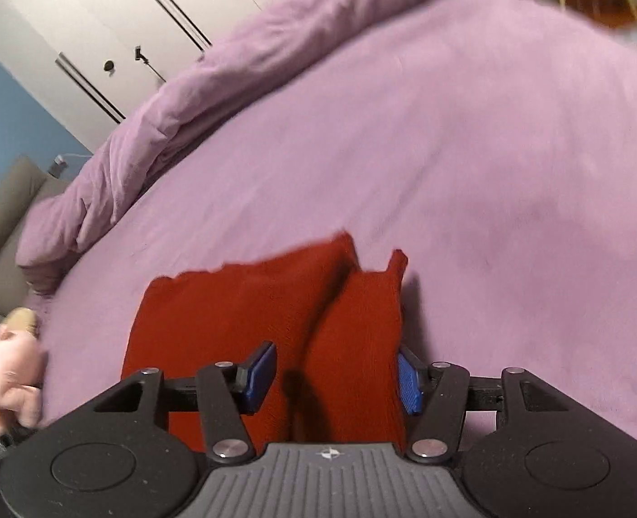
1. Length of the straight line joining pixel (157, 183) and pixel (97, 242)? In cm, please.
32.0 cm.
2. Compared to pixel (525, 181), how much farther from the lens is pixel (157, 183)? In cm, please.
54.6 cm.
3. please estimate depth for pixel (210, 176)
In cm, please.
54.5 cm.
